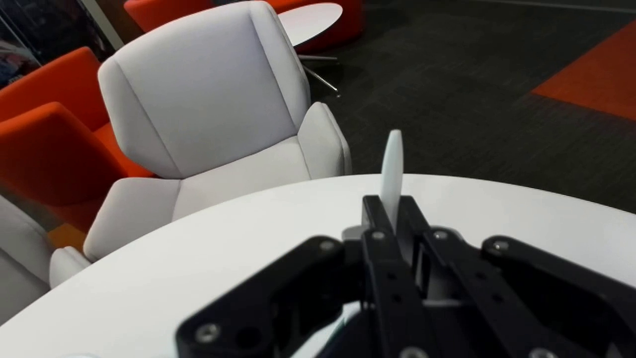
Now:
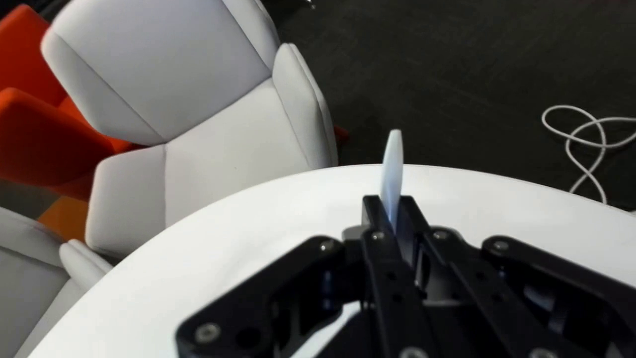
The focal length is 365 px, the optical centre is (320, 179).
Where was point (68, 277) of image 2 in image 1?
[46, 292]
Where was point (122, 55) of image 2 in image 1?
[168, 91]
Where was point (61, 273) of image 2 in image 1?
[41, 287]
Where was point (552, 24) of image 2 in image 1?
[556, 139]
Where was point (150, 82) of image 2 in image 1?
[185, 119]
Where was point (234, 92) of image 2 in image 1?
[259, 142]
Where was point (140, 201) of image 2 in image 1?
[146, 223]
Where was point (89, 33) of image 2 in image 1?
[145, 66]
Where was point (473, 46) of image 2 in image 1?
[482, 147]
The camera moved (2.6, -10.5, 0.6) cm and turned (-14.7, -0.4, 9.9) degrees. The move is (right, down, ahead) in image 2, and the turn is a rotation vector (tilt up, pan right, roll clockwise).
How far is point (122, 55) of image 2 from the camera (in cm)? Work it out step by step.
Match in image 1: (168, 91)
Lens distortion: small
Corrected for the turn = (168, 91) rotated by (14.7, 0.4, -9.9) degrees = (135, 15)
Disparity in y = 15 − 55 = -40 px
Pixels from centre = 15 − 179 = -164 px
Depth = (focal length × move down − pixels from centre × move ahead) ÷ disparity = (365 × (-10.5) − (-164) × 0.6) ÷ (-40) = (-3832.5 − (-98.4)) ÷ (-40) = -3734.1 ÷ (-40) = 93.4 cm
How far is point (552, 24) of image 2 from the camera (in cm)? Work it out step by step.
Match in image 1: (556, 139)
Lens distortion: small
Corrected for the turn = (556, 139) rotated by (14.7, 0.4, -9.9) degrees = (559, -6)
Disparity in y = -6 − 24 = -30 px
Pixels from centre = -6 − 179 = -185 px
Depth = (focal length × move down − pixels from centre × move ahead) ÷ disparity = (365 × (-10.5) − (-185) × 0.6) ÷ (-30) = (-3832.5 − (-111)) ÷ (-30) = -3721.5 ÷ (-30) = 124.0 cm
